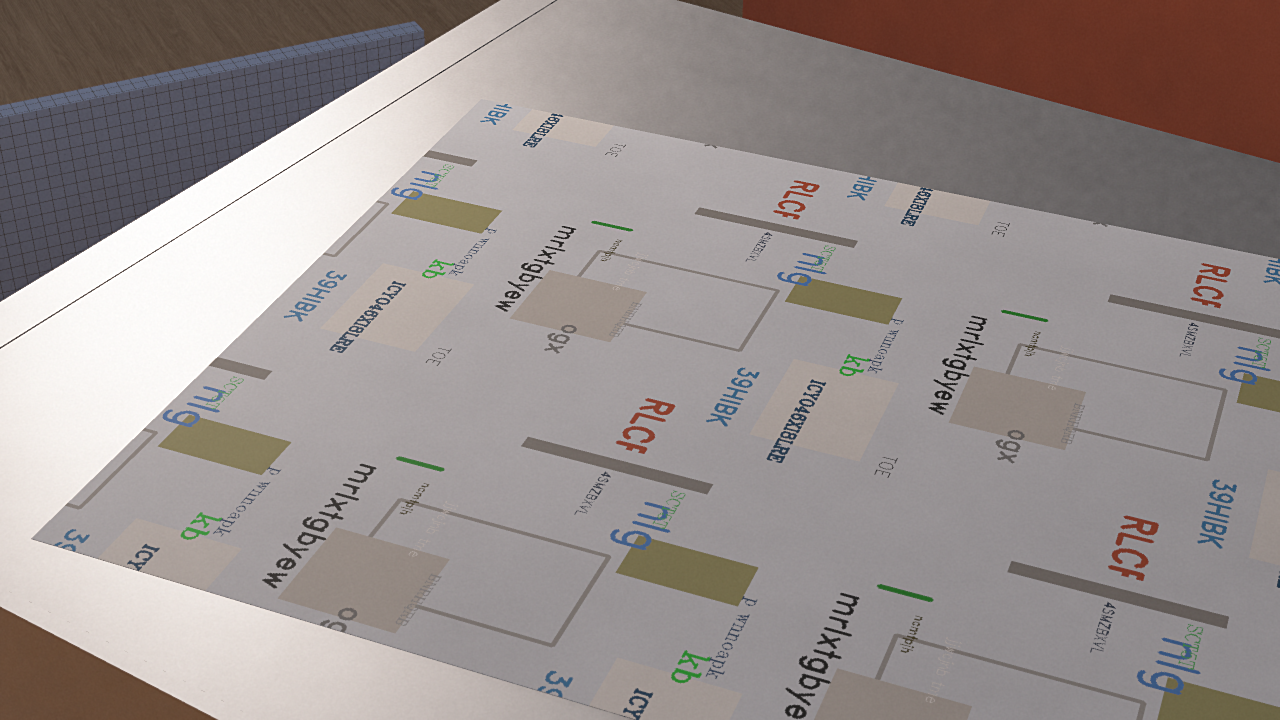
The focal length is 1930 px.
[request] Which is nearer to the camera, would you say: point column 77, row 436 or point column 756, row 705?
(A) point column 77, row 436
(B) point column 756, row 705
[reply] B
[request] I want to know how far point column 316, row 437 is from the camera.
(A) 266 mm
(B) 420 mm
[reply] B
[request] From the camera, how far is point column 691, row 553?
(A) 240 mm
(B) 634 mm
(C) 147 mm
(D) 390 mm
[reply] D
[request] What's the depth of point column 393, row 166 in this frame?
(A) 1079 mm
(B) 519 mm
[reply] B
